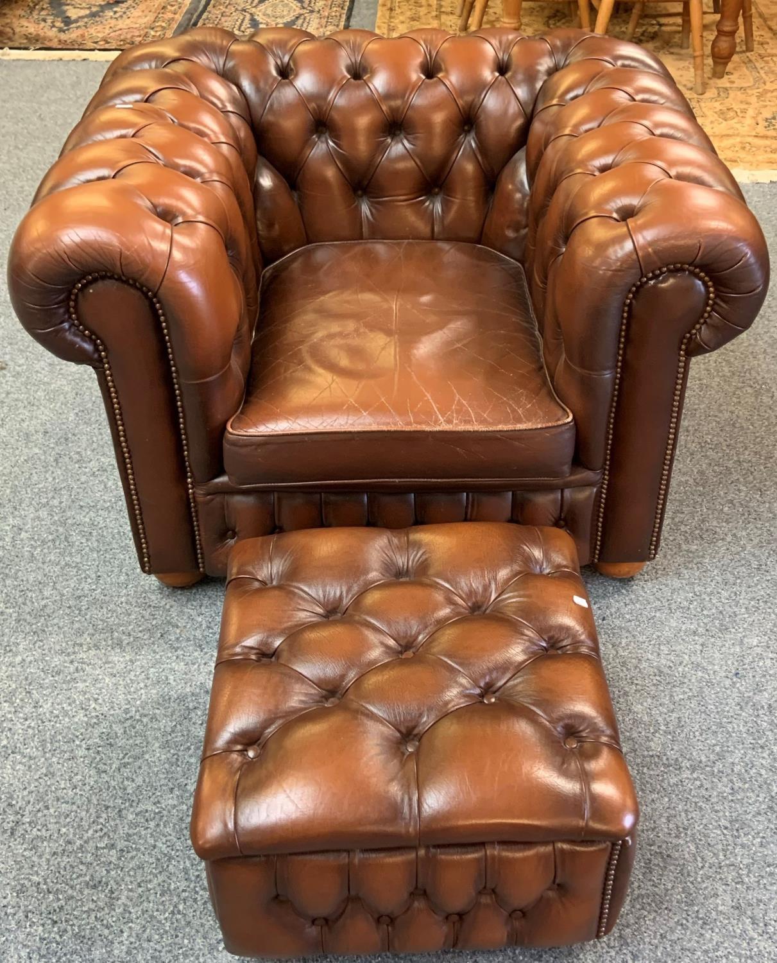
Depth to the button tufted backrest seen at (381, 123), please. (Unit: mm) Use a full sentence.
Measured from the camera, the button tufted backrest seen at (381, 123) is 2474 millimetres away.

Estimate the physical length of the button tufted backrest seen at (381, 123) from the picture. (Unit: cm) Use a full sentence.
Physically, the button tufted backrest seen at (381, 123) is about 92.0 centimetres in length.

